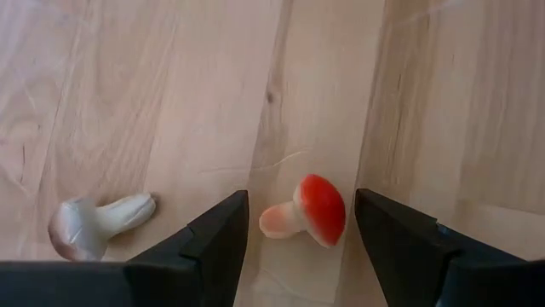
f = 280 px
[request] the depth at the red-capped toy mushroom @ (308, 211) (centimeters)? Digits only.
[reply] 10.6
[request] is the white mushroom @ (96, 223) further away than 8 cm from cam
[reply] Yes
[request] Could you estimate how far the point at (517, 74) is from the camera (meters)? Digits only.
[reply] 0.127
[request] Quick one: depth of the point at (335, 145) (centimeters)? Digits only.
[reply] 12.5
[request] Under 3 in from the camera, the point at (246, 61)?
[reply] No
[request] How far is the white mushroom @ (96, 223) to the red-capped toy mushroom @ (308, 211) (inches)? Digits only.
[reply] 3.3
